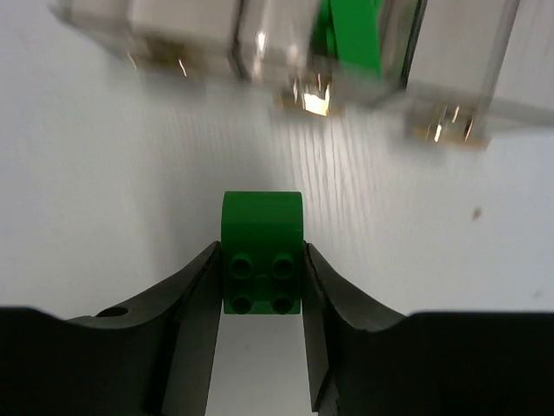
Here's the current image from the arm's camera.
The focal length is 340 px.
closest to cam between pixel (140, 31) and pixel (445, 324)?
pixel (445, 324)
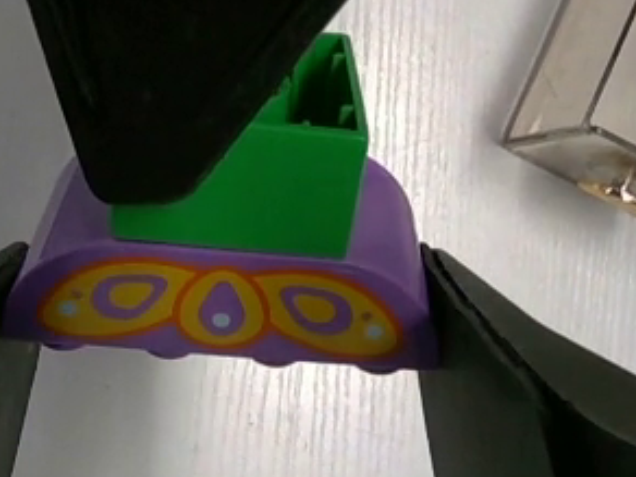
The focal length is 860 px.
closest to cam between pixel (290, 388) and pixel (138, 40)?
pixel (138, 40)
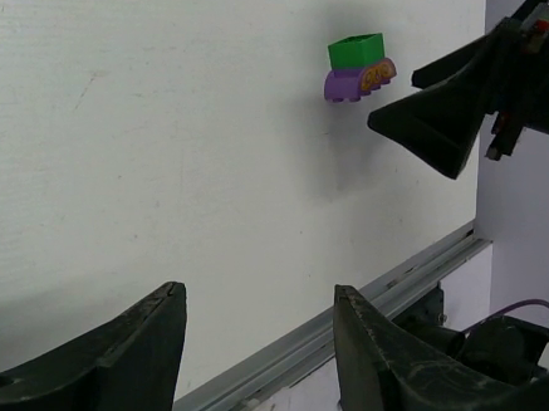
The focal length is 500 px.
closest to cam between pixel (312, 392) and pixel (471, 297)?
pixel (312, 392)
